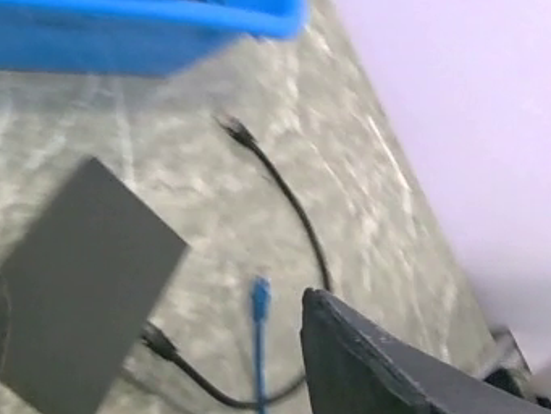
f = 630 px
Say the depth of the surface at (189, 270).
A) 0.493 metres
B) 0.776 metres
A
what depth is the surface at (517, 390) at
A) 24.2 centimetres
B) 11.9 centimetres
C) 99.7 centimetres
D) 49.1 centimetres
A
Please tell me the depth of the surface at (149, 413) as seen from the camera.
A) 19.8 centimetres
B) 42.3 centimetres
B
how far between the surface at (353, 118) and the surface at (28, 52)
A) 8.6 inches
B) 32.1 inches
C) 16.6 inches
C
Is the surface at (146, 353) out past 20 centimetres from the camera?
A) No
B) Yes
B
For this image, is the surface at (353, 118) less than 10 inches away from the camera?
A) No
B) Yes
A
